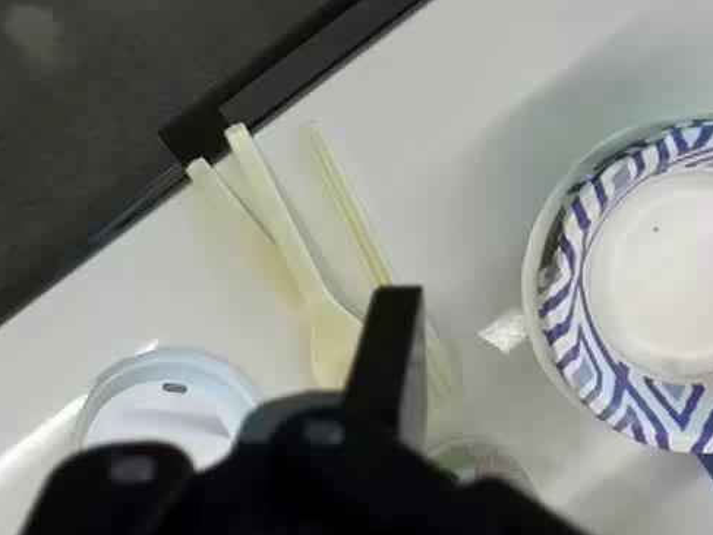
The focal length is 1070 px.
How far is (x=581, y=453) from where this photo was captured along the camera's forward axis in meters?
0.55

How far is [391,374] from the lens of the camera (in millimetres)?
134

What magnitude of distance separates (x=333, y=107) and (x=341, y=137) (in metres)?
0.01

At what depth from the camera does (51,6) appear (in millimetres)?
1356

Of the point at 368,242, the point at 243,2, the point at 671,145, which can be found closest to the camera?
the point at 671,145

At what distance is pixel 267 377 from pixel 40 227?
0.96 m

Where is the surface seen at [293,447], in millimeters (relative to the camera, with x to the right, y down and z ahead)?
(-6, 19, 118)

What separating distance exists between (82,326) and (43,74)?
0.92 m

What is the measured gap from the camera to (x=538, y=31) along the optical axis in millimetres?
492

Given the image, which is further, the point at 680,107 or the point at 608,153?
the point at 680,107

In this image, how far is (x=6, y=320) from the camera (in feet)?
1.75

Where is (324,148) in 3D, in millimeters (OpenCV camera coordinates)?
(-14, -56, 508)

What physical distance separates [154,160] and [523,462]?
94.3 centimetres

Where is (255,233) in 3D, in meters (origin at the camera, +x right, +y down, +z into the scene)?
(-0.046, -0.016, 0.513)

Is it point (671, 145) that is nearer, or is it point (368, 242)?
point (671, 145)

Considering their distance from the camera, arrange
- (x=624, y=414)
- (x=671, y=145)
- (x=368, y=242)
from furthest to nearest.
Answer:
(x=368, y=242), (x=624, y=414), (x=671, y=145)

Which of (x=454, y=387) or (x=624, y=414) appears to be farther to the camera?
(x=454, y=387)

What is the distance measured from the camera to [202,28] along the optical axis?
1358mm

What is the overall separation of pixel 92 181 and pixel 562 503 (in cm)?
98.1

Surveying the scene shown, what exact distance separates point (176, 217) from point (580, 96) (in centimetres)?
19.8

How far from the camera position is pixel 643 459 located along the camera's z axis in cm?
54.9

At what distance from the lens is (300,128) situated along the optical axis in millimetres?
509

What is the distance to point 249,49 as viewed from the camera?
1.36 metres
